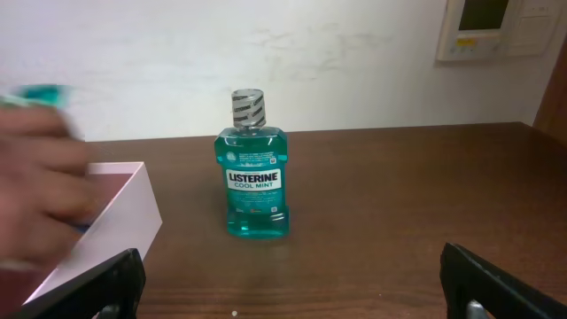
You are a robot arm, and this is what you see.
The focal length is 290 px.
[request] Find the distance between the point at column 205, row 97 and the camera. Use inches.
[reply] 23.4
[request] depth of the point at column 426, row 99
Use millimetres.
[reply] 616
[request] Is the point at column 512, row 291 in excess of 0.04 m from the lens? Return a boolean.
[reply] True
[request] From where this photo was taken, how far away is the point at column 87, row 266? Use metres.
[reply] 0.230
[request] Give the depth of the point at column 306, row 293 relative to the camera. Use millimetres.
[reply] 282
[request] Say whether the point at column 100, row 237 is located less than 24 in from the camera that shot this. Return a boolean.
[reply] True
